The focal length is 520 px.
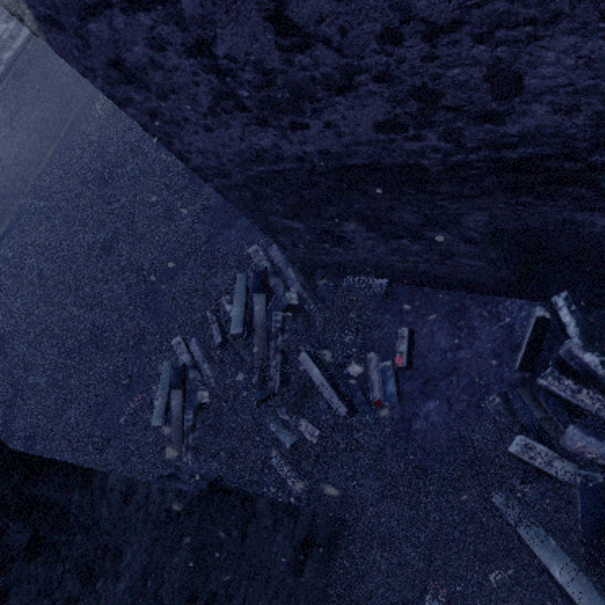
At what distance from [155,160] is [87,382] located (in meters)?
6.23

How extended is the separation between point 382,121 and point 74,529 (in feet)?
11.5

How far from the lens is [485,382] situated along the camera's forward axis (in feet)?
18.1

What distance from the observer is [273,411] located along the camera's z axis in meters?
6.74

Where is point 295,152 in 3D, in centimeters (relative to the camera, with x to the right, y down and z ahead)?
(-6, -137, 492)

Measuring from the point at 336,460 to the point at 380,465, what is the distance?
0.50 metres

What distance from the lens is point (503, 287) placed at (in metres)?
5.67

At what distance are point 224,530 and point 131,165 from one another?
12.7 meters

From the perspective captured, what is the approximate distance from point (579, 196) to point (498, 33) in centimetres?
147

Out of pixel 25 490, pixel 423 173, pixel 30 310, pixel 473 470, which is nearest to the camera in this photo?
pixel 25 490

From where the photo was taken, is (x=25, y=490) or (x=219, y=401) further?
(x=219, y=401)

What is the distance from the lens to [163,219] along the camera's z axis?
1166cm

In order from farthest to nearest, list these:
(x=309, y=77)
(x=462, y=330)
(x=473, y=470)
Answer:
(x=462, y=330)
(x=473, y=470)
(x=309, y=77)

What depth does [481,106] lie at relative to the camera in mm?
3361

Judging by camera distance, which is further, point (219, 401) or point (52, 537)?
point (219, 401)

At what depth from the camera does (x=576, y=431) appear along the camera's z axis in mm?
4243

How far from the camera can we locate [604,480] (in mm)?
3840

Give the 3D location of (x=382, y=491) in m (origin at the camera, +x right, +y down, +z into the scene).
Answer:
(0.83, 1.97, 5.31)

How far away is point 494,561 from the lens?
4378mm

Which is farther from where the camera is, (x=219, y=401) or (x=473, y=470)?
(x=219, y=401)

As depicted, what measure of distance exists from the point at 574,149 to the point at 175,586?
4.07 metres

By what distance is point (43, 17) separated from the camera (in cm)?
489

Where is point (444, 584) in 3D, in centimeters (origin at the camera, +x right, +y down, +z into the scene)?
(131, 262, 468)
